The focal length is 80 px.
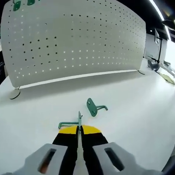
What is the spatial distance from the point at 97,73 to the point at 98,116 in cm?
21.0

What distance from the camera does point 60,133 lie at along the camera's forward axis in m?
0.071

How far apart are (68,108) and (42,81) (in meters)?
0.151

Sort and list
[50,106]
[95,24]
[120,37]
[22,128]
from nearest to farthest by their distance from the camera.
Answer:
[22,128] → [50,106] → [95,24] → [120,37]

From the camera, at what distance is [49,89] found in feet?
0.716

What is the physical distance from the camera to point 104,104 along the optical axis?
0.187 m

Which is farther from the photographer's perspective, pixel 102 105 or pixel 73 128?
pixel 102 105

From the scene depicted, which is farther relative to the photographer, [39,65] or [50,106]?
[39,65]

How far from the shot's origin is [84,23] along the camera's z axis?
0.185 metres

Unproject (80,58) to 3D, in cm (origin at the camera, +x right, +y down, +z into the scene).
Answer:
(-2.3, -10.0, 25.3)

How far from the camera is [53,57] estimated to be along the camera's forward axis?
21.2 centimetres

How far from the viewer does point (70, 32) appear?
0.188 metres

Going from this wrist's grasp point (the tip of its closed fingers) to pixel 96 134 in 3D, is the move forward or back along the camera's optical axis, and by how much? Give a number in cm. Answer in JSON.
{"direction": "back", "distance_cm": 4.8}

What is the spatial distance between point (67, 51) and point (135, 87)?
0.927ft

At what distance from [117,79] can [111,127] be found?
0.716ft

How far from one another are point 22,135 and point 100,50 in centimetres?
34.2

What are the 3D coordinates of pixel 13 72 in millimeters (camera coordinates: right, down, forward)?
(-246, -53, 166)

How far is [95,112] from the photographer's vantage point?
0.487 feet

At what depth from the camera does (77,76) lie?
0.290 metres

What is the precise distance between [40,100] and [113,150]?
201 mm

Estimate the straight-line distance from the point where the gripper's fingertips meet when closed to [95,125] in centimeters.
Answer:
4.3

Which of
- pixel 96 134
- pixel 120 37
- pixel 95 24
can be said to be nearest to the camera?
pixel 96 134

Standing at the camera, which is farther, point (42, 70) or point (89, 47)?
point (89, 47)

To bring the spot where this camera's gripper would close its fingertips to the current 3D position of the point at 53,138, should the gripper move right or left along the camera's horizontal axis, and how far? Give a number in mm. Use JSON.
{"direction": "left", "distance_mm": 42}

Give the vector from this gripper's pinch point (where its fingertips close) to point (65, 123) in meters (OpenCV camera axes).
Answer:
(-0.025, 0.017, 0.011)

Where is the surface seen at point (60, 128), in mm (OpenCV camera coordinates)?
(-48, 78, 126)

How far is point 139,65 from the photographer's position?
43.0 cm
